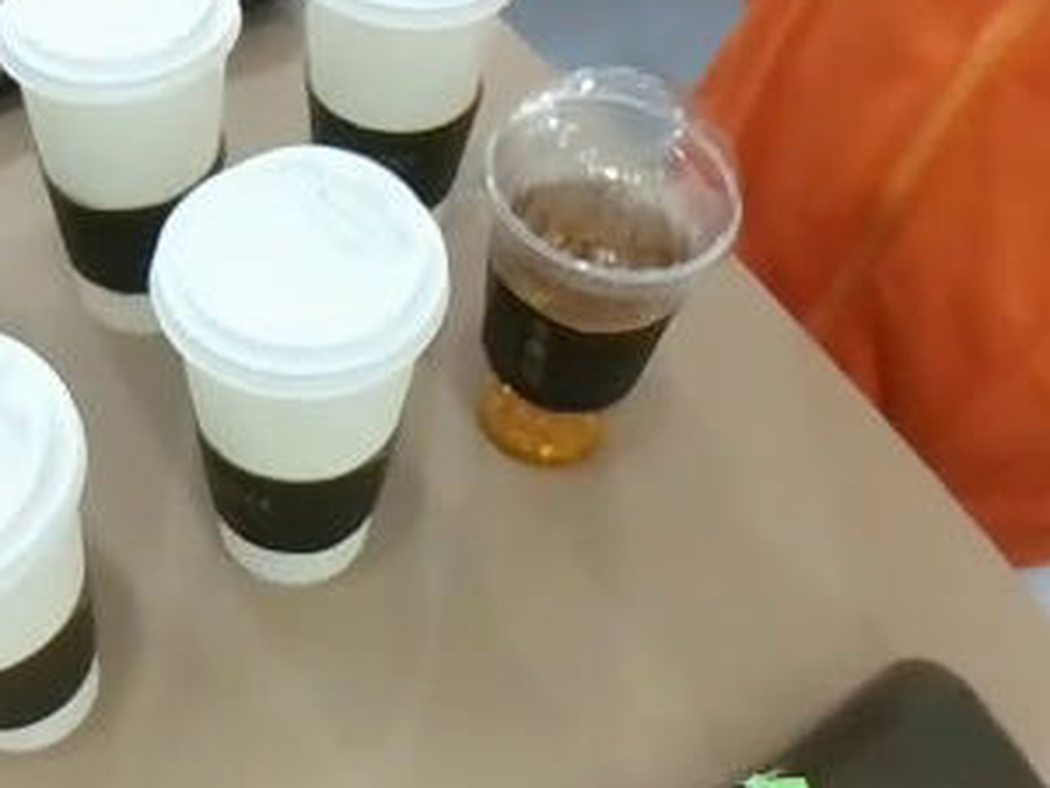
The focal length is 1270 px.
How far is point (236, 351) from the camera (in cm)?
35.8
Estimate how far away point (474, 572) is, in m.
0.510
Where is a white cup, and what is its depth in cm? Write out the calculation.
Position in the image: (302, 267)
Edge pixels: (157, 315), (405, 400)
Size in the image = sqrt((405 - 157)^2 + (400 - 315)^2) = 262 px
Actual size ≈ 8.3 cm
Depth = focal length * actual size / size in the image = 1270 * 8.3 / 262 = 40.2 cm
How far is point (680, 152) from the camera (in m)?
0.402
